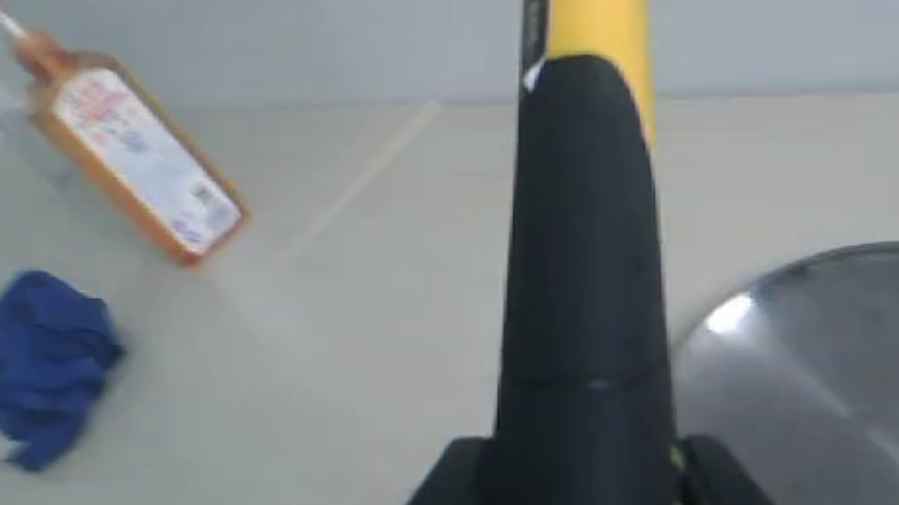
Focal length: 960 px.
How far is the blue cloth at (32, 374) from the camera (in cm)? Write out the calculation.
Physical size ≈ 13.7 cm
Edge pixels: (2, 431), (76, 291)
Size in the image = √((76 − 2)² + (431 − 291)²) = 158 px
Depth = focal length × physical size ÷ size in the image = 960 × 13.7 ÷ 158 = 83.2 cm
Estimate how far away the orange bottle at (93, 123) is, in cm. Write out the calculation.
Physical size ≈ 8.9 cm
Edge pixels: (65, 153), (135, 82)
Size in the image = √((135 − 65)² + (153 − 82)²) = 100 px
Depth = focal length × physical size ÷ size in the image = 960 × 8.9 ÷ 100 = 85.4 cm
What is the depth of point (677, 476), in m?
0.103
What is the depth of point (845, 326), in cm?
48.8
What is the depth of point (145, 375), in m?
0.826
